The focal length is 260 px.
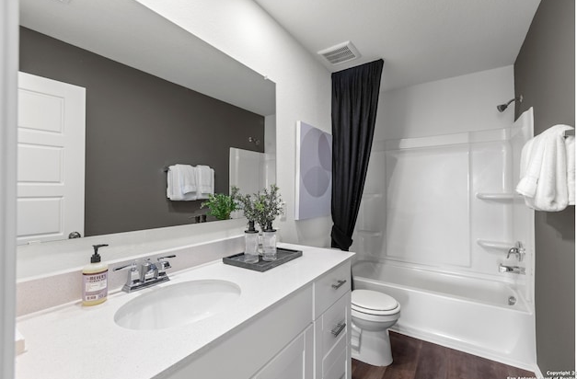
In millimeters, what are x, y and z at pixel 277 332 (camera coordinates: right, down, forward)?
(-38, 497, 918)

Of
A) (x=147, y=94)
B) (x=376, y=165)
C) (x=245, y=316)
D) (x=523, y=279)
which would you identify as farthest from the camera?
(x=376, y=165)

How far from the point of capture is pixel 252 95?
161cm

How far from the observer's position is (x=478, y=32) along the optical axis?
6.32 feet

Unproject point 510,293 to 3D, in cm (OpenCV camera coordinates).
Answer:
(192, 90, 228)

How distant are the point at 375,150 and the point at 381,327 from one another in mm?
1956

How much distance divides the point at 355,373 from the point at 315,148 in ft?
5.46

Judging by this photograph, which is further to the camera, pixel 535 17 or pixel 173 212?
pixel 535 17

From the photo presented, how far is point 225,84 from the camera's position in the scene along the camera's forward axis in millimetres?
1453

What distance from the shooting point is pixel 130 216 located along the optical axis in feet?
3.43

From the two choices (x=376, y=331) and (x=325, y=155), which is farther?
(x=325, y=155)

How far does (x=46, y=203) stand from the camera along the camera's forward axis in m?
0.84

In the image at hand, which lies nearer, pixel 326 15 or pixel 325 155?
pixel 326 15

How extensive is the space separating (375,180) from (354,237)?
74 cm

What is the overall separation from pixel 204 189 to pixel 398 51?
1.95 m

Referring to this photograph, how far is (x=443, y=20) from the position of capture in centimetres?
180

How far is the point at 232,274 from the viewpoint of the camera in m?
1.17

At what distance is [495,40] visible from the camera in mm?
2026

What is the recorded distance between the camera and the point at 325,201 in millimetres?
2327

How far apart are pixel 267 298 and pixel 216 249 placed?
53 centimetres

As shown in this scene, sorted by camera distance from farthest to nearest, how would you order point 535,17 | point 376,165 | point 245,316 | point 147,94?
point 376,165 → point 535,17 → point 147,94 → point 245,316

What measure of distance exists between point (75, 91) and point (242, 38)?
95 cm

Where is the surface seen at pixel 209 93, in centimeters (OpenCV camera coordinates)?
(-41, -50, 137)
